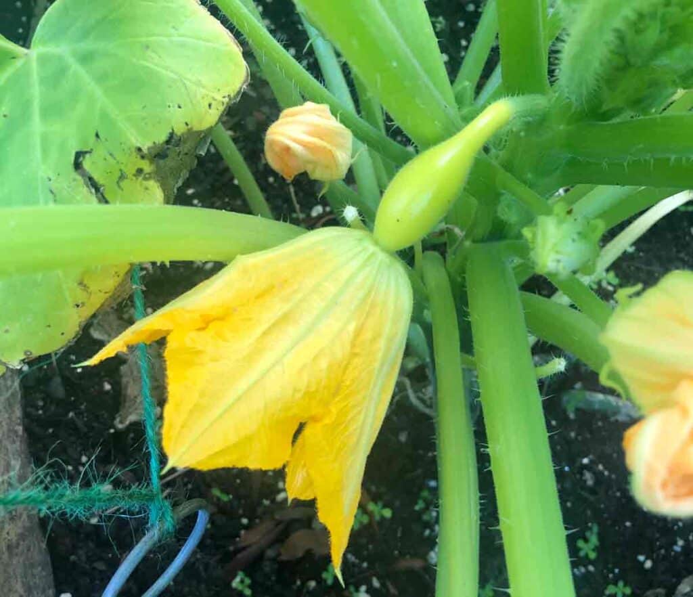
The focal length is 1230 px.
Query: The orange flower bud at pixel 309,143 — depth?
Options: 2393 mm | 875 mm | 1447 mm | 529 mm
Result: 529 mm
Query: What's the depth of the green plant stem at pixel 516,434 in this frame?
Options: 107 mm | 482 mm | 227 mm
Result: 482 mm
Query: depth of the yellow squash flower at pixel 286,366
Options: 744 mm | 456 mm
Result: 456 mm
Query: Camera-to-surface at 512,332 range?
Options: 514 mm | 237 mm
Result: 514 mm
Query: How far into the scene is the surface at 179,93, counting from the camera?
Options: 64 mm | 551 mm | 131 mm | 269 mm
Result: 551 mm
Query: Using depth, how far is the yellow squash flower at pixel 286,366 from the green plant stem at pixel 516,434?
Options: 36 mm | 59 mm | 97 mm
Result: 97 mm
